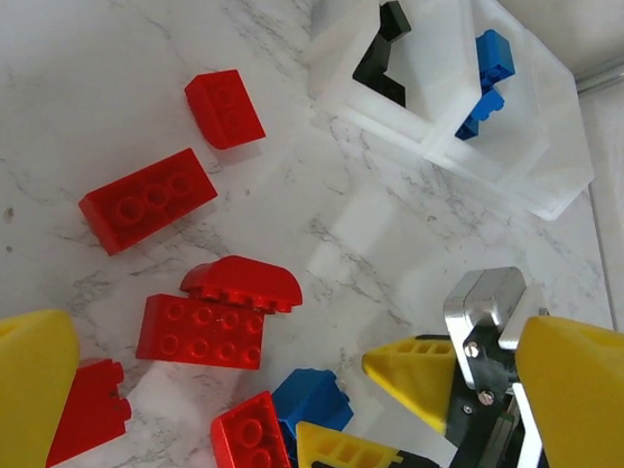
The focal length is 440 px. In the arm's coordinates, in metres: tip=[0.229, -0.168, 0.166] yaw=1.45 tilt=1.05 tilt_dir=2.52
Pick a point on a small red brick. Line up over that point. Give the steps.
Small red brick: pixel (91, 411)
Spot straight below the gripper: (90, 343)
Error right in the image ≈ -0.004 m
Error up in the image ≈ -0.027 m
Image right, in the arm's axes = (cos(yaw), sin(yaw)) = (cos(1.45), sin(1.45)) = (0.121, 0.993)
Image up, in the arm's axes = (-sin(yaw), cos(yaw)) = (-0.993, 0.121)
Move = error right × image right + error up × image up = -0.004 × (0.121, 0.993) + (-0.027) × (-0.993, 0.121) = (0.026, -0.007) m
New position = tip + move = (0.229, -0.168) + (0.026, -0.007) = (0.255, -0.175) m
Distance to move = √(0.026² + (-0.007)²) = 0.027 m
Already lined up (within 0.02 m)? 0.027 ≥ 0.02, so no
